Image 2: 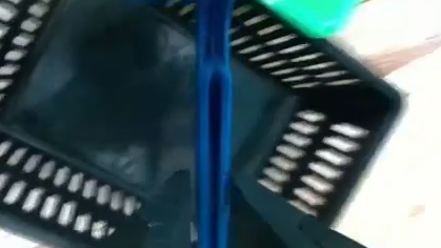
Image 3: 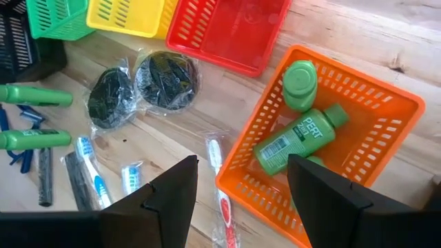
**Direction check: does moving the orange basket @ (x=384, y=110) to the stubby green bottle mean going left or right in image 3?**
left

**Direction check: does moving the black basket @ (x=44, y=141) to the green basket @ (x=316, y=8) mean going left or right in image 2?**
right

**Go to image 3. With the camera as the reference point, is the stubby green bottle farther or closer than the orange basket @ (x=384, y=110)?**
farther

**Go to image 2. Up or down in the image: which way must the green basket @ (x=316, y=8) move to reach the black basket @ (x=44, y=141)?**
down

